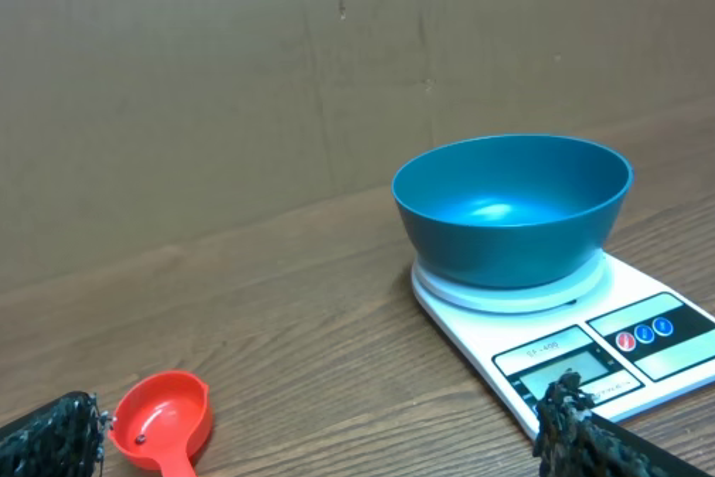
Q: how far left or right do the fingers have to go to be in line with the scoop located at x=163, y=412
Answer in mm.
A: My estimate is 113 mm to the left.
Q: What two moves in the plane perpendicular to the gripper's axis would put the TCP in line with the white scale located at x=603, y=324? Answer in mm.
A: Move 186 mm to the right and 103 mm down.
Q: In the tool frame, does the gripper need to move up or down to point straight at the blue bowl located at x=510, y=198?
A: To aim directly at the blue bowl located at x=510, y=198, the end effector must shift, in its own frame, down.
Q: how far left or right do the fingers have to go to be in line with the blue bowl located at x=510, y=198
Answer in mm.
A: My estimate is 168 mm to the right.
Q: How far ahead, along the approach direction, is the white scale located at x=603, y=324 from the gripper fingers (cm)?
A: 18.3 cm along the approach axis.
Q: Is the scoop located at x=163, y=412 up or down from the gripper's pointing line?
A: To aim directly at the scoop located at x=163, y=412, the end effector must shift, in its own frame, down.
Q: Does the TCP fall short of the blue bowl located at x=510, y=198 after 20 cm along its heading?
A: Yes
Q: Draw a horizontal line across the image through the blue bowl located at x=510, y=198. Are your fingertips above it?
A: No.
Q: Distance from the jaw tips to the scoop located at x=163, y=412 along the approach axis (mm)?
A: 170 mm more.
